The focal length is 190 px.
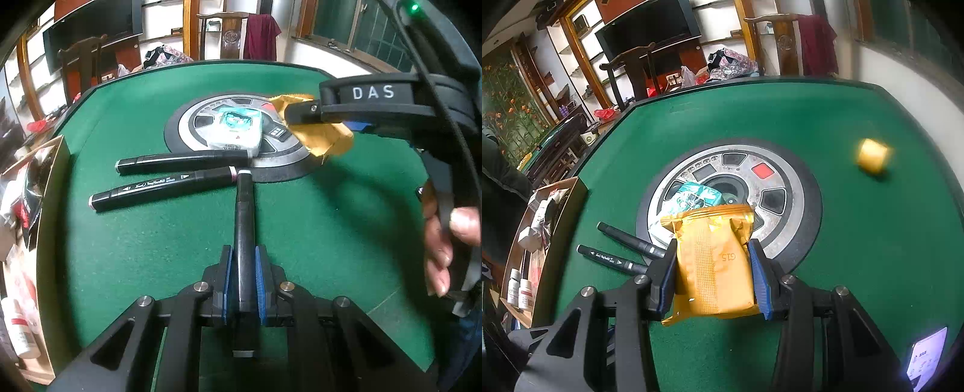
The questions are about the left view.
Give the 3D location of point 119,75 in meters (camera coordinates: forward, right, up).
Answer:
(1.099, -1.125, 1.181)

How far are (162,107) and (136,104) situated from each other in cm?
7.4

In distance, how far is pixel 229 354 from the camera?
0.306ft

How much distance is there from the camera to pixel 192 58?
1.439 meters

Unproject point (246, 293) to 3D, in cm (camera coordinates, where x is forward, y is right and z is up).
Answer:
(9.5, 0.3, -4.9)

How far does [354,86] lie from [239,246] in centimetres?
11.4

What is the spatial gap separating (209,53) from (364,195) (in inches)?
84.54

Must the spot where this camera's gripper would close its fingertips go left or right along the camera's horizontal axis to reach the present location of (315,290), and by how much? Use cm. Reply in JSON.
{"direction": "right", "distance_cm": 5.7}

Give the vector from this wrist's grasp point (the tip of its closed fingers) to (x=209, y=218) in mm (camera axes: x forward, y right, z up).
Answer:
(21, -27, 23)

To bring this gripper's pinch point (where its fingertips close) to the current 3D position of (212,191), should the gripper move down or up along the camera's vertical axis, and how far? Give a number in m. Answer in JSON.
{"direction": "up", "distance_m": 0.047}

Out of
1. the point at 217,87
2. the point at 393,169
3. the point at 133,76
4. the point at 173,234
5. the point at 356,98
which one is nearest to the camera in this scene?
the point at 356,98

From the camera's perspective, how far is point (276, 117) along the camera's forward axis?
25.8 cm

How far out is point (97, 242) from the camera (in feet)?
0.416

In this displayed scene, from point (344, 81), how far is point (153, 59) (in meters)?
1.877

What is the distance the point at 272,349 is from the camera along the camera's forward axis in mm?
97

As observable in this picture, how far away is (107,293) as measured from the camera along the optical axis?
10.5cm

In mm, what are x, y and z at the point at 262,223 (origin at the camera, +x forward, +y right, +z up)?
(154, 17, -15)

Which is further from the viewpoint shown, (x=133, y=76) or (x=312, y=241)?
(x=133, y=76)

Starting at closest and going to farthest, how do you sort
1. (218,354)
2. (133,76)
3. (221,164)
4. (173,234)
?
1. (218,354)
2. (173,234)
3. (221,164)
4. (133,76)

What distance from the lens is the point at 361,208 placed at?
0.172 meters

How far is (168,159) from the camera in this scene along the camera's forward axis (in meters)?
0.173

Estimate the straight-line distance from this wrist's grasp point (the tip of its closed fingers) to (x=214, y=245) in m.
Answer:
0.023

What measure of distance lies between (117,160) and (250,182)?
0.544 feet

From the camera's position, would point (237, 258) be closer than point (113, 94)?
Yes

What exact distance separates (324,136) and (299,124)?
2.3 cm

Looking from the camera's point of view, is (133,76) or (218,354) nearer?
(218,354)

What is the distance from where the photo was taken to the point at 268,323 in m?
0.065
